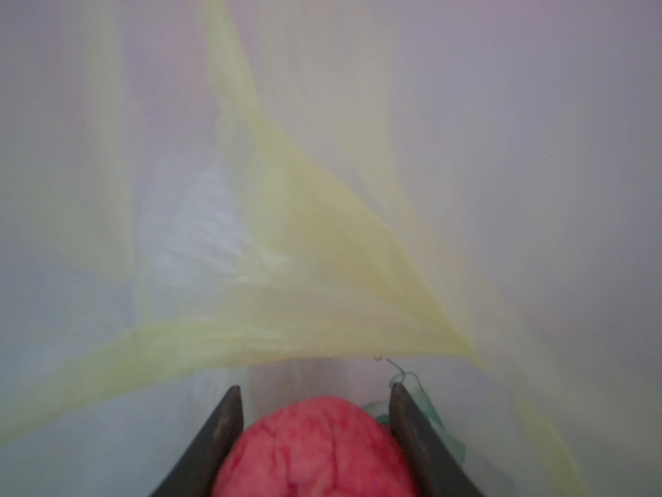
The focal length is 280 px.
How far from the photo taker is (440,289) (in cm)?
14.5

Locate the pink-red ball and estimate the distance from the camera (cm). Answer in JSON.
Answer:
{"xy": [313, 447], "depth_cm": 6.7}

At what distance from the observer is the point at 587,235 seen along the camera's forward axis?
0.155m

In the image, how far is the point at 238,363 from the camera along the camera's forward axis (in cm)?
13.2

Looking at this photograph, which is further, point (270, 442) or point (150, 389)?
point (150, 389)

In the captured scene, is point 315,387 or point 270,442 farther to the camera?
point 315,387

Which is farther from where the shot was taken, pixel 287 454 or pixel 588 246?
pixel 588 246

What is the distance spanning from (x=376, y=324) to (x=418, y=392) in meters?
0.031

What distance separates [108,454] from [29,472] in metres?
0.034

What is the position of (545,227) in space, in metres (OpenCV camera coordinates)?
(0.115, -0.011, 0.159)

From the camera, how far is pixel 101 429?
0.391ft

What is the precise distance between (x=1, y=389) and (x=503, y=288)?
0.831 feet

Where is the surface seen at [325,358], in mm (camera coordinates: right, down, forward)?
(-3, 48, 131)

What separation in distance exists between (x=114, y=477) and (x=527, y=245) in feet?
0.707

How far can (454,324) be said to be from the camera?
0.442 feet

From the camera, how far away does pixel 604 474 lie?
103mm

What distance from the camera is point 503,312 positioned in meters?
0.136

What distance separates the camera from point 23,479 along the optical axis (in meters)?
0.110
